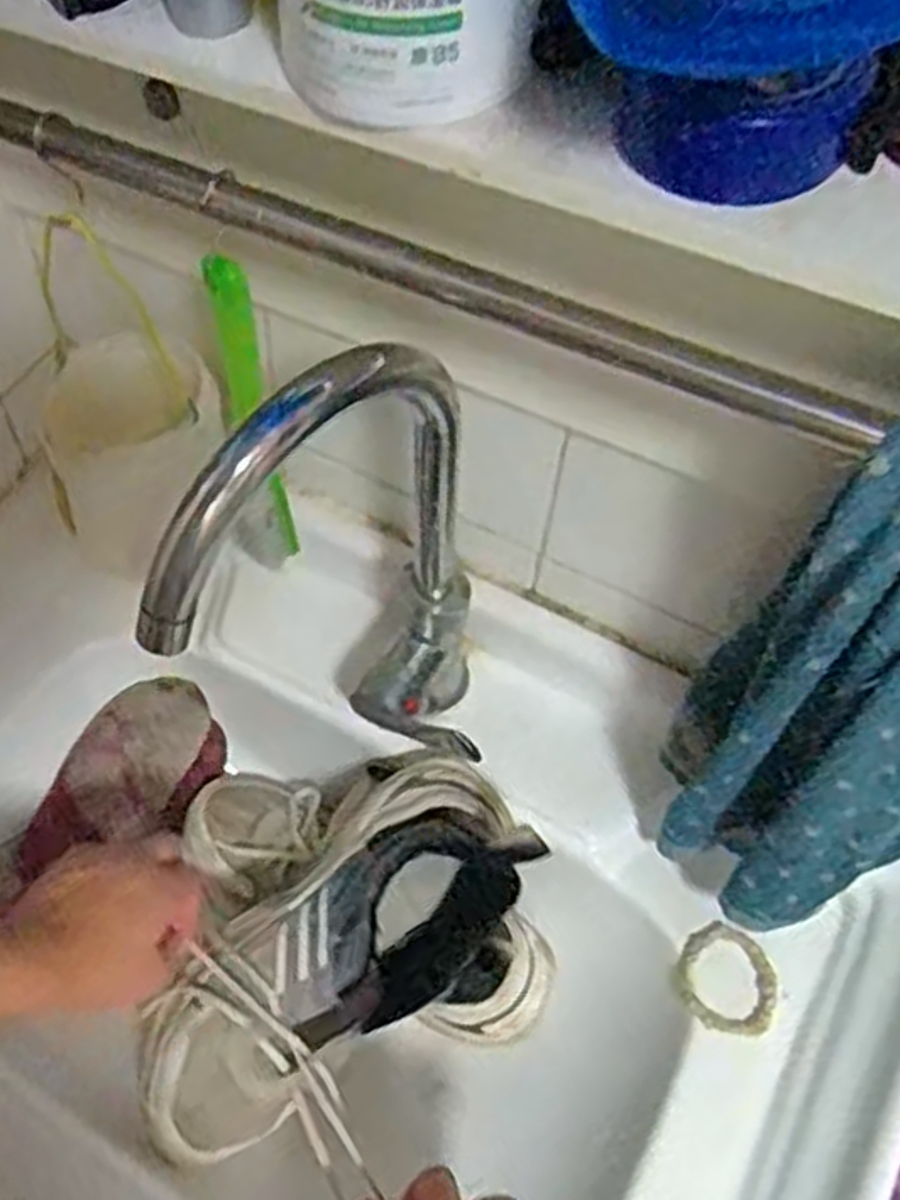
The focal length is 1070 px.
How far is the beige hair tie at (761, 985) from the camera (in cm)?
63.5
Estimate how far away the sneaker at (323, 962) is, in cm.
62.4
